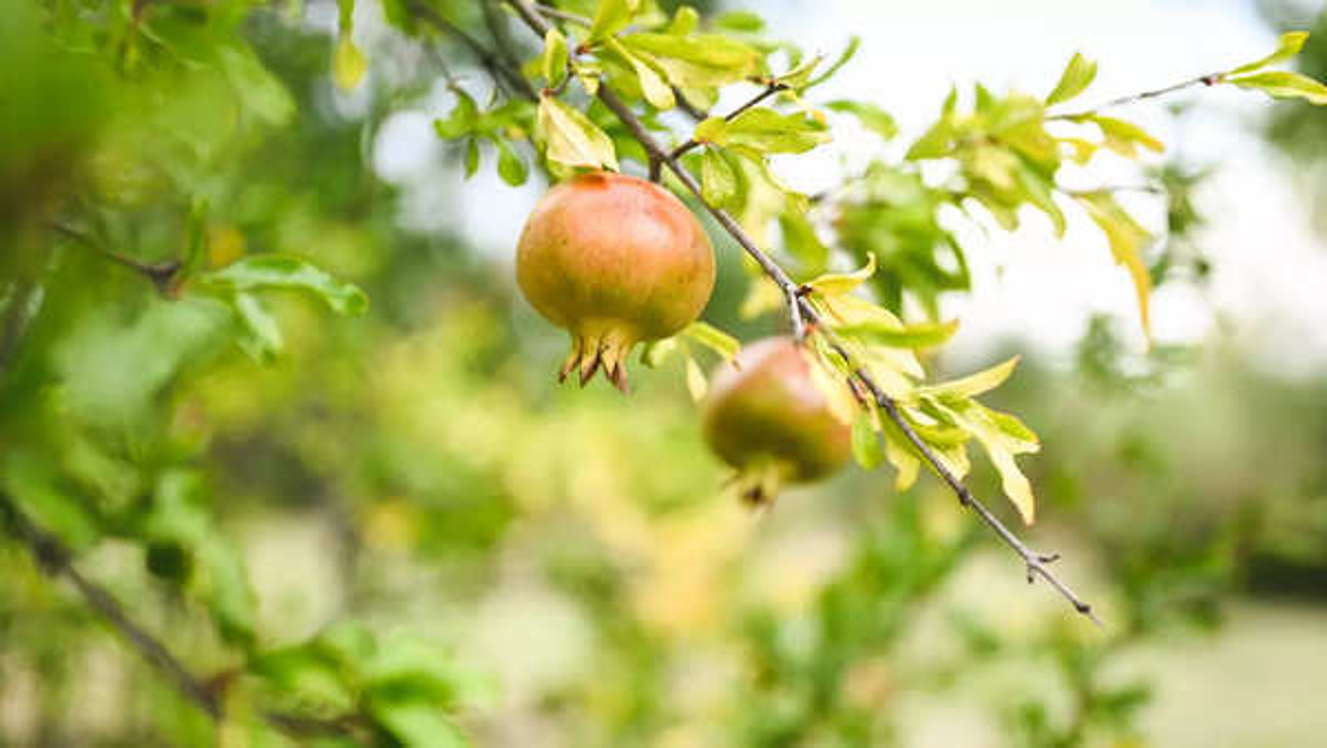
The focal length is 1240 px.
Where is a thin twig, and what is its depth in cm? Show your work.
Pixel: (1144, 96)
Edge pixels: (1047, 118), (1224, 74)
Size in pixels = sqrt((1224 - 1047)**2 + (118 - 74)**2) = 182 px
Physical size ~ 6.8 cm
Distance = focal length * physical size / size in pixels = 1240 * 6.8 / 182 = 46.3 cm
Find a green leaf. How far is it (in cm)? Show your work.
Pixel: (288, 279)
Edge pixels: (202, 275), (368, 297)
Size in pixels = sqrt((368 - 202)**2 + (297 - 275)**2) = 167 px
Physical size ~ 6.7 cm
Distance = focal length * physical size / size in pixels = 1240 * 6.7 / 167 = 49.7 cm
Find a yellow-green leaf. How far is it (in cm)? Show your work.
Pixel: (1124, 246)
Edge pixels: (1100, 193), (1151, 337)
Size in pixels = sqrt((1151 - 1100)**2 + (337 - 193)**2) = 153 px
Physical size ~ 6.2 cm
Distance = focal length * physical size / size in pixels = 1240 * 6.2 / 153 = 50.2 cm
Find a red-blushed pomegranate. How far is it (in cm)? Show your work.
Pixel: (613, 268)
Edge pixels: (598, 173), (627, 388)
Size in pixels = sqrt((627 - 598)**2 + (388 - 173)**2) = 217 px
Physical size ~ 7.4 cm
Distance = focal length * physical size / size in pixels = 1240 * 7.4 / 217 = 42.3 cm
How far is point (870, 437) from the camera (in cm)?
42.6
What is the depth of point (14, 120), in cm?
25.0
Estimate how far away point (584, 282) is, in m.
0.422
